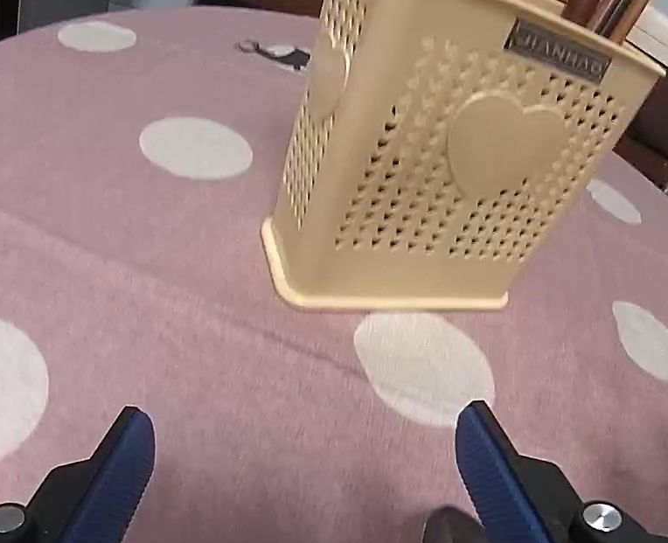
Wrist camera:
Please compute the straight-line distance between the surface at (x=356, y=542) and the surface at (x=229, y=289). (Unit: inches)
4.8 inches
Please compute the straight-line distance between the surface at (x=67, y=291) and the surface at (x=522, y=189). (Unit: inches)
7.8 inches
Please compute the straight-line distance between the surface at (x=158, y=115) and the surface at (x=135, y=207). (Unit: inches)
4.0 inches
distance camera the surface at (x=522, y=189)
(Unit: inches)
8.7 inches
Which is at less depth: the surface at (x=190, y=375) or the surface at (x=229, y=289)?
The surface at (x=190, y=375)
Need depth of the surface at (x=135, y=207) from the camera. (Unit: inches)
10.1 inches
